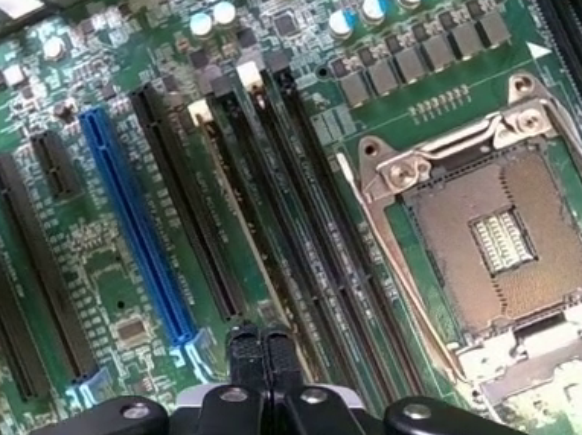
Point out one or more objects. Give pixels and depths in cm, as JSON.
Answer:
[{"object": "square silver socket", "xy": [505, 230], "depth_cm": 21.8}]

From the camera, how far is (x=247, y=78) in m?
0.20

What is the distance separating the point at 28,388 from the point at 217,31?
0.15m

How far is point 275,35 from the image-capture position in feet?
0.71

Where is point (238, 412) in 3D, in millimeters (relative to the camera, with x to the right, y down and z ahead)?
(-9, 34, 106)

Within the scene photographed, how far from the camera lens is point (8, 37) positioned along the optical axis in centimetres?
21.5

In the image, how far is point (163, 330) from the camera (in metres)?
0.22

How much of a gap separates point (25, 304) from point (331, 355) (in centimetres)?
11.5

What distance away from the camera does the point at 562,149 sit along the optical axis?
0.713 feet

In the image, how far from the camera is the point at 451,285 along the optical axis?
0.22 m

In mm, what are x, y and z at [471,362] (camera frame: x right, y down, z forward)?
(61, 49, 216)

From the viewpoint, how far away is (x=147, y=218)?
21.3 cm

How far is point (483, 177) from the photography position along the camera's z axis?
0.707 feet

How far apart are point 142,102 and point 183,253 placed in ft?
0.19

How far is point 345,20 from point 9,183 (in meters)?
0.13
